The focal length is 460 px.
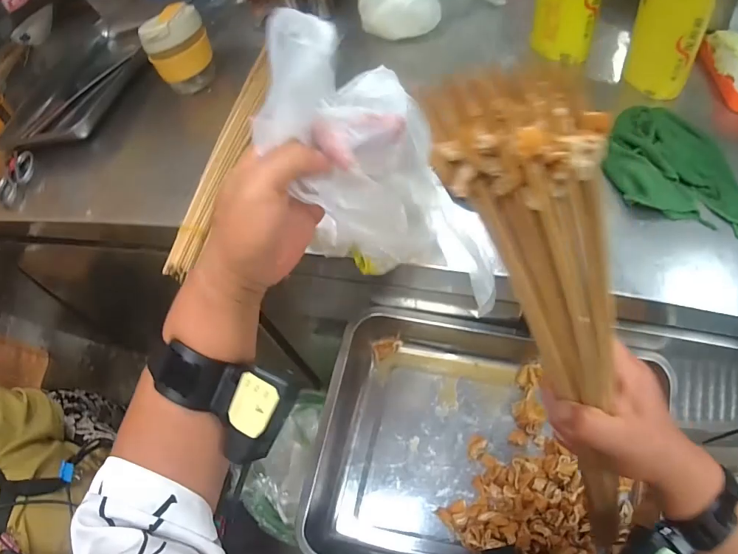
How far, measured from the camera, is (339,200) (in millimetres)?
276

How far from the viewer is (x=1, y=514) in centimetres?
37.4

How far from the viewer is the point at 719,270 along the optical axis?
0.356m

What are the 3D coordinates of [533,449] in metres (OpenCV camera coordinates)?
(0.180, 0.187, 0.449)

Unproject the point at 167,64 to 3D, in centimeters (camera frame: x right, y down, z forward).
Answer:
(-26.6, -28.4, 51.1)

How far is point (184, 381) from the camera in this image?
0.841 ft

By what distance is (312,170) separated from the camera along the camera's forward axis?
0.854ft

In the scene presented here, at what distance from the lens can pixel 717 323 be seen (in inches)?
14.44

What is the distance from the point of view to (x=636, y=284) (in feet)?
1.194

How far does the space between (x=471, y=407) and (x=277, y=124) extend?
0.378 metres

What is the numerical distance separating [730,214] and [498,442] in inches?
14.49

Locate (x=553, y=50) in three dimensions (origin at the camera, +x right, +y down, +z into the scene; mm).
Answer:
(239, -305, 513)

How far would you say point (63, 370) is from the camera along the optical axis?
1268 mm

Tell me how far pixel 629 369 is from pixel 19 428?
0.748 m

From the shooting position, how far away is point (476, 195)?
20.7 cm

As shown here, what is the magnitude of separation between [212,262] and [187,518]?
16.6cm

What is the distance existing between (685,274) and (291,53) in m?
0.390
